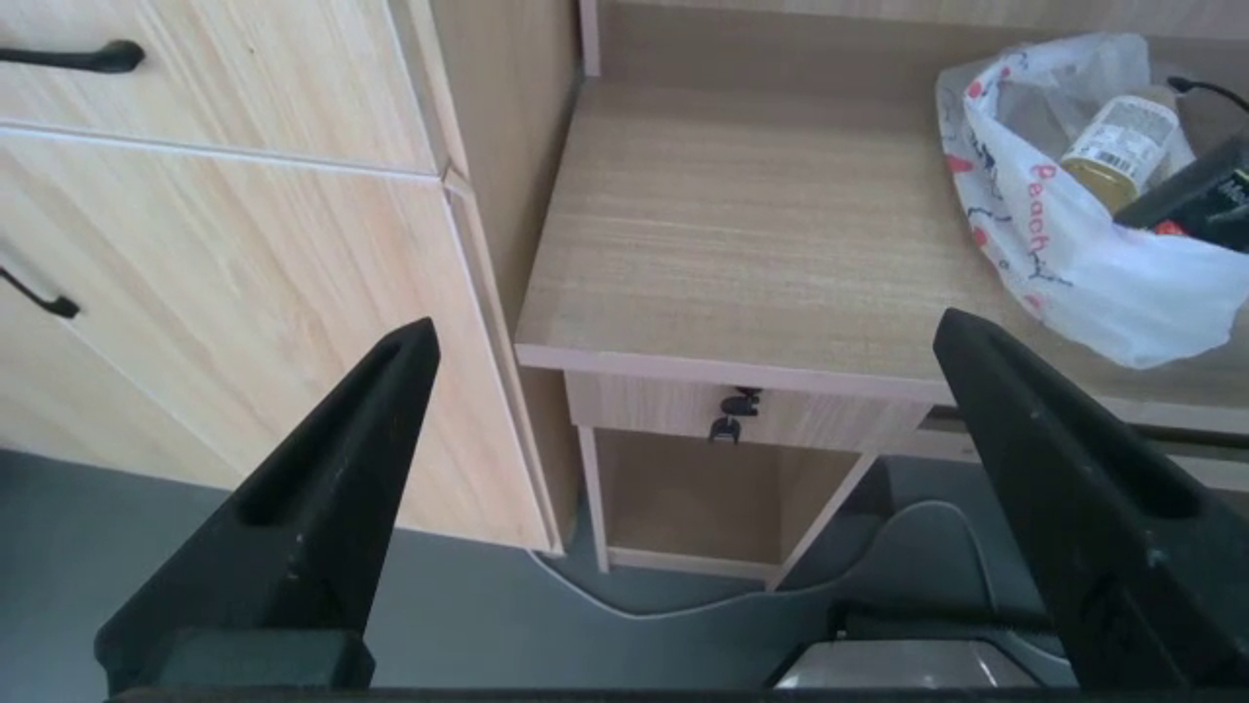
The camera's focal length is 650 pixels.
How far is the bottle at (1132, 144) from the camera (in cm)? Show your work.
Physical size ≈ 6.0 cm
Edge pixels: (1097, 116), (1158, 165)
Size in the image = √((1158 - 1097)² + (165 - 116)²) = 78 px
Depth = focal length · physical size / size in the image = 650 · 6.0 / 78 = 50.0 cm
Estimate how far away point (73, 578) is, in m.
1.102
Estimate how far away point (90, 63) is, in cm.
34.8
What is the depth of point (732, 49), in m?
0.677
